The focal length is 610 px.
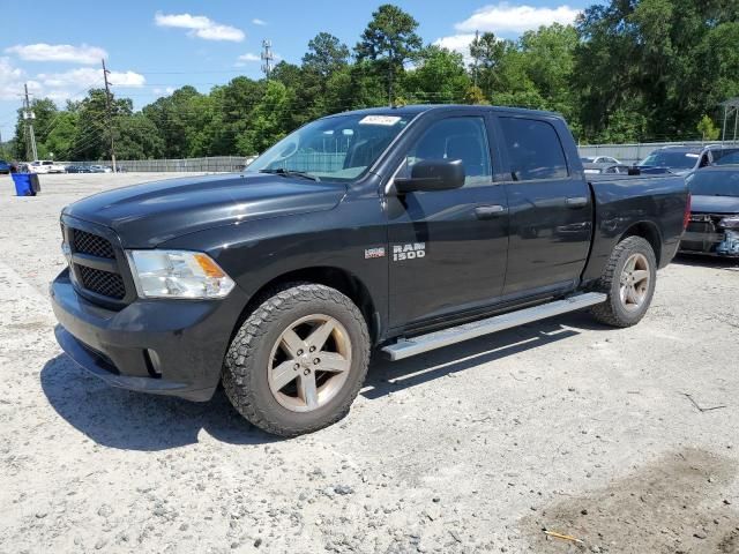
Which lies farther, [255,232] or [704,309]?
[704,309]

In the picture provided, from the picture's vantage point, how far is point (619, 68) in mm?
48219

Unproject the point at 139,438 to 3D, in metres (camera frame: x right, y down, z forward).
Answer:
(-1.37, 0.96, 3.64)

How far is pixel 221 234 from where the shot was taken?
322cm

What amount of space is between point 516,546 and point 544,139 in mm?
3459

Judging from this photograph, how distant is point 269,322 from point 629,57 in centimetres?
5159

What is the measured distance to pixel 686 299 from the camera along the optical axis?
7.12 metres

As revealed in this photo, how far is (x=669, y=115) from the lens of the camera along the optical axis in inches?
1975

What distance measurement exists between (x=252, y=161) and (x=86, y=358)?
2279 mm

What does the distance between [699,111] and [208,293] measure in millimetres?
53640

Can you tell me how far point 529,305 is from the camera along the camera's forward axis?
5.09 m

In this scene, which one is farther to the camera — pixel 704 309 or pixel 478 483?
pixel 704 309

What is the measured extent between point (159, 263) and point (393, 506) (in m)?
1.69

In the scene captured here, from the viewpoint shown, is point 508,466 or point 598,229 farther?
point 598,229

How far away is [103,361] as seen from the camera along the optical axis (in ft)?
11.6

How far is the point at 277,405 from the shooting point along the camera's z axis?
346cm

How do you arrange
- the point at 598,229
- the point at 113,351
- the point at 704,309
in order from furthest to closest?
the point at 704,309, the point at 598,229, the point at 113,351

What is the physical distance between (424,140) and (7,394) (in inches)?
133

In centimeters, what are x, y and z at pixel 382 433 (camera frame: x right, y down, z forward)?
(8, 95, 371)

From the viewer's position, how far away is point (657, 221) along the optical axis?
6.01m

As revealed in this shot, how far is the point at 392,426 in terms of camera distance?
380cm

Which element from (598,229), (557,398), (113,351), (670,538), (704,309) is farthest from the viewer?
(704,309)

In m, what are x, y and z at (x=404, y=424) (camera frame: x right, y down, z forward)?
(0.22, 0.92, 3.83)
